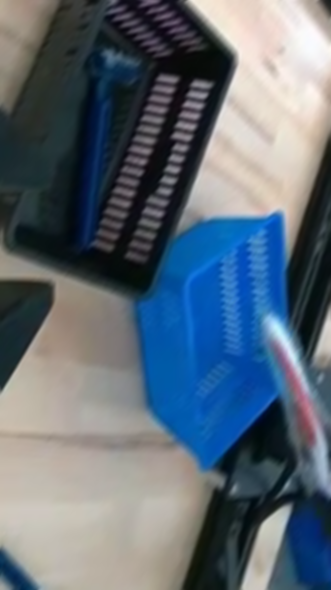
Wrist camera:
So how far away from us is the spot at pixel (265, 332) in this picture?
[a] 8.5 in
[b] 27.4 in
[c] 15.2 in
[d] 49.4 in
c
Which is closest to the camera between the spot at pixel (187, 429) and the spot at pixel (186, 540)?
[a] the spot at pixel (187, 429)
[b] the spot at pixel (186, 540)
a
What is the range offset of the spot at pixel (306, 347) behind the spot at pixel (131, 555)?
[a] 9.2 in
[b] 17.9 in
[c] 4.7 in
c
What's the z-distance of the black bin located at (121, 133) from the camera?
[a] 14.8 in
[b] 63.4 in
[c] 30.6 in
a
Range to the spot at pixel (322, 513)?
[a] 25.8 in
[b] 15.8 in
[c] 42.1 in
b
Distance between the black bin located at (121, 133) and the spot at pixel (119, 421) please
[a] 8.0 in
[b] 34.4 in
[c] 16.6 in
a
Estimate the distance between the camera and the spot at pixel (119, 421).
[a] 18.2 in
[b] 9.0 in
a
